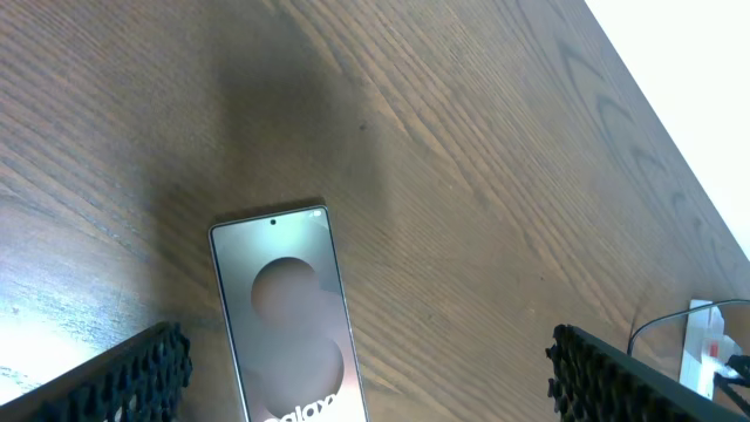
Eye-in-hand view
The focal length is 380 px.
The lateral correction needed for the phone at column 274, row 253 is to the left.
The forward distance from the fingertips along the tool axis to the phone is 13.3 centimeters.
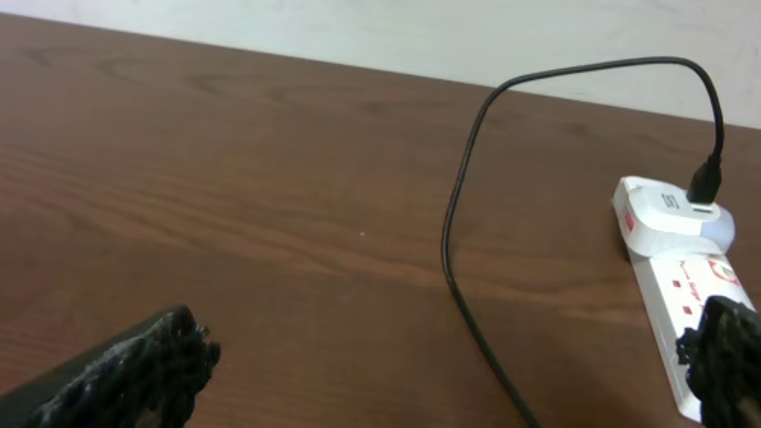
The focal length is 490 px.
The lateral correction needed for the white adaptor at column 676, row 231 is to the right.
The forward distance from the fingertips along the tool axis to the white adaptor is 21.7 centimeters.
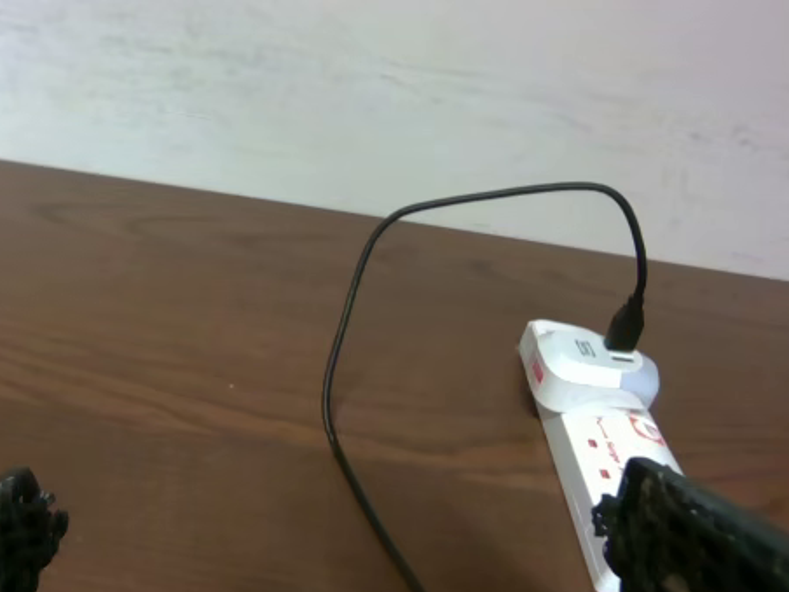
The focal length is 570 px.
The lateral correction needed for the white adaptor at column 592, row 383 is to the right.
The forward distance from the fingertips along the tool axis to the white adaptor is 21.7 centimeters.
